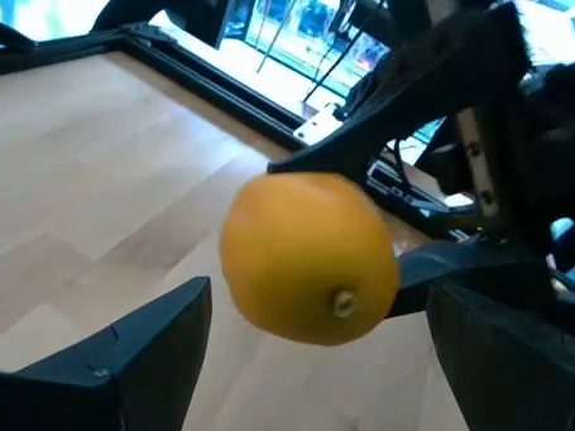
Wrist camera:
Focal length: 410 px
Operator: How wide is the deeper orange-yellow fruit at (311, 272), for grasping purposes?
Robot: About 5.4 centimetres
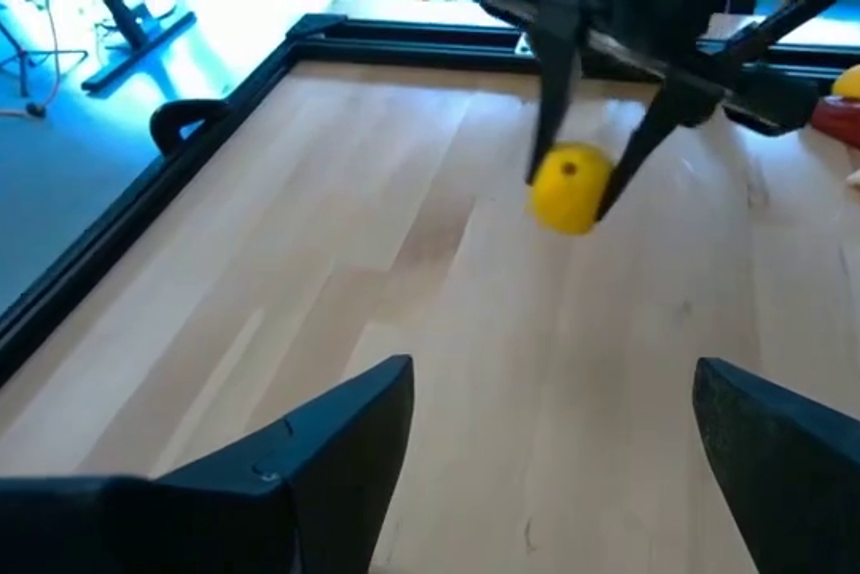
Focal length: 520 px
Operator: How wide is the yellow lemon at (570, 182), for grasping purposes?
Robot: About 3.8 centimetres
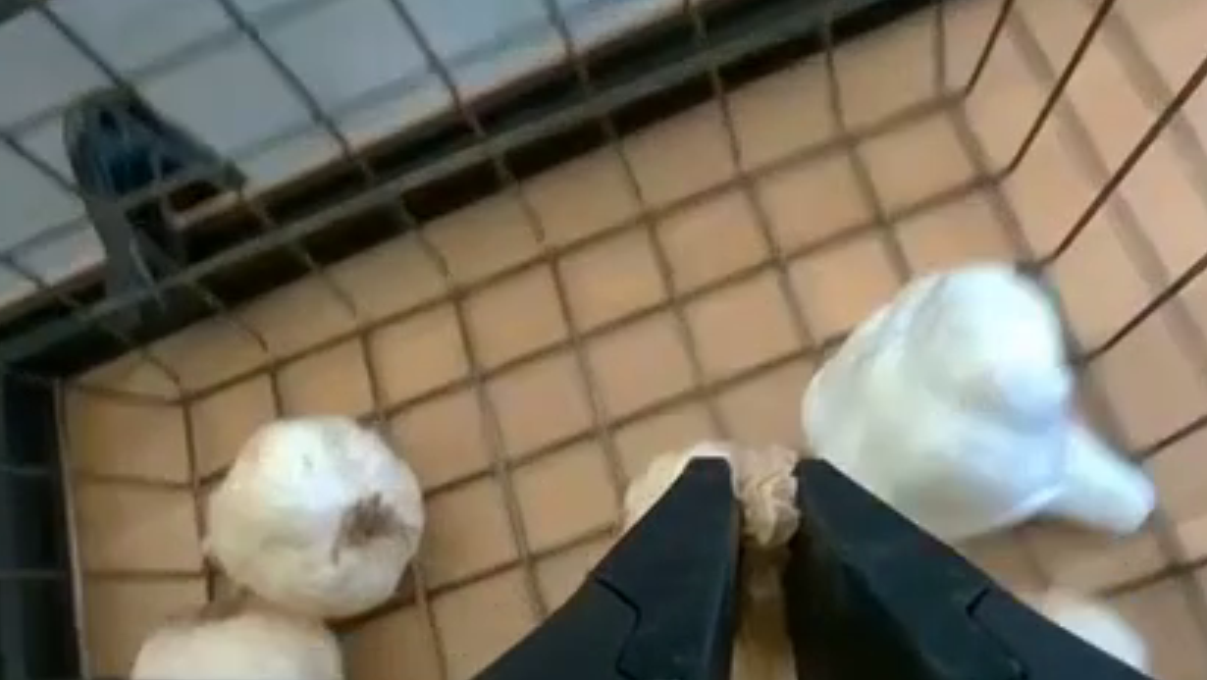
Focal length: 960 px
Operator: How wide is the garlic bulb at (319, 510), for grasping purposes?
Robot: About 4.7 centimetres
